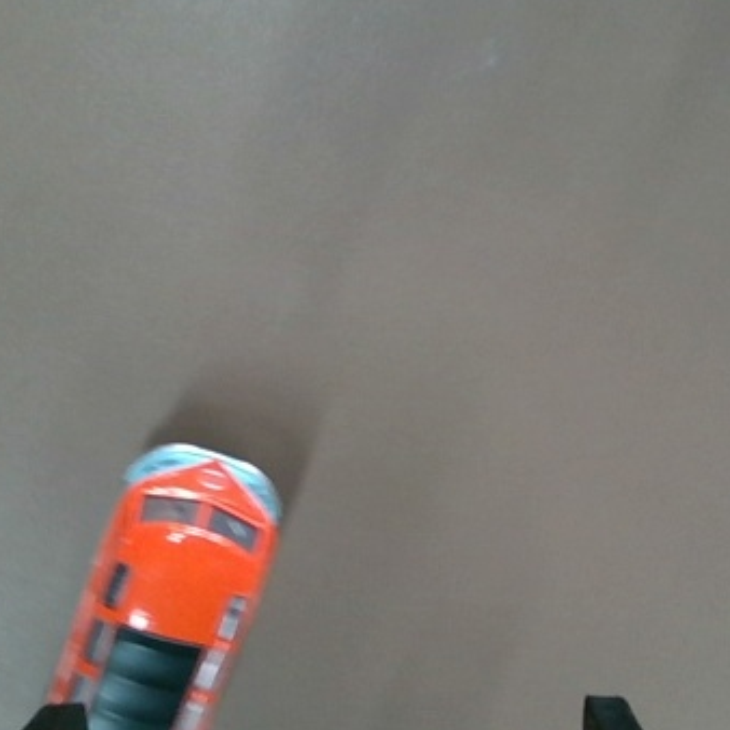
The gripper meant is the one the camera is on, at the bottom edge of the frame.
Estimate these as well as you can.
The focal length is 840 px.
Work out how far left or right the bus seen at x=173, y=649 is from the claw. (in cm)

Left 5.3 centimetres

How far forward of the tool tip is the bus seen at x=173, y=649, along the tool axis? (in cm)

7.5 centimetres

